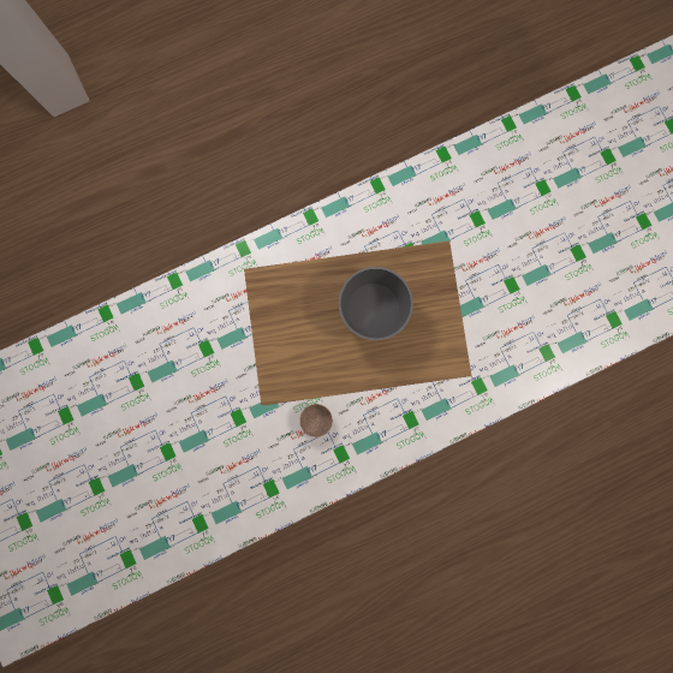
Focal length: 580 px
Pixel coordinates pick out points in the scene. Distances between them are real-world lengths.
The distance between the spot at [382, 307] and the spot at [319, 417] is 27 centimetres.
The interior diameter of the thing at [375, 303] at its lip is 14 centimetres.
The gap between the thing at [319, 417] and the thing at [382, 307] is 16 centimetres.
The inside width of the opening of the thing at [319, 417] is 6 centimetres.
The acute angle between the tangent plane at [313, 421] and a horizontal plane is 1°.
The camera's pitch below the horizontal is 84°.
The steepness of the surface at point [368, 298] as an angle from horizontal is 0°.
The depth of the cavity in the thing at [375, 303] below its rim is 8 centimetres.
